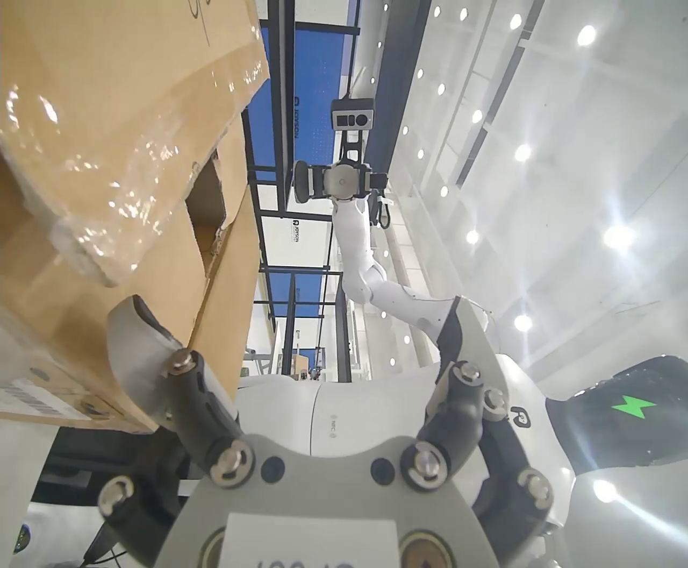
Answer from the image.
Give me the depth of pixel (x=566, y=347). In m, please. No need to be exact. It's about 3.8 m away.
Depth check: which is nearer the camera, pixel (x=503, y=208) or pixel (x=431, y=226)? The closer one is pixel (x=503, y=208).
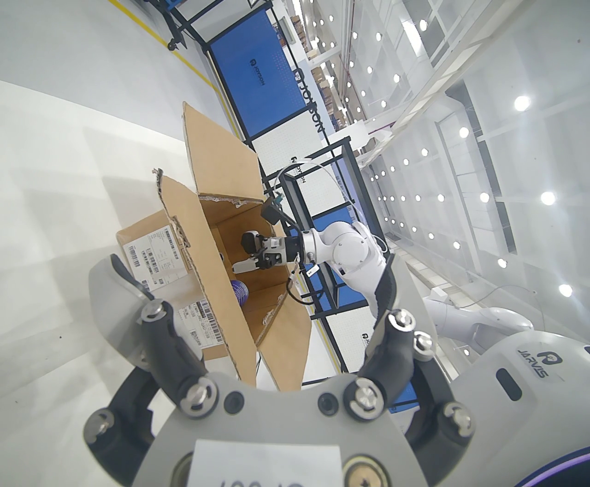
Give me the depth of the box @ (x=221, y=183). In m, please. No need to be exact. It's about 0.4 m away.
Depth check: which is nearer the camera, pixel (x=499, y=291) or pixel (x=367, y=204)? The closer one is pixel (x=367, y=204).
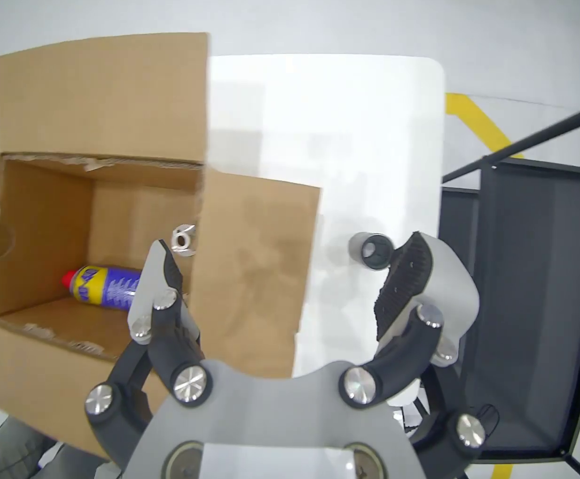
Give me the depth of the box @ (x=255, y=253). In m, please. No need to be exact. It's about 0.2 m away.
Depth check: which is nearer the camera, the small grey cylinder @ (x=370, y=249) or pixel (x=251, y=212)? The closer one is pixel (x=251, y=212).
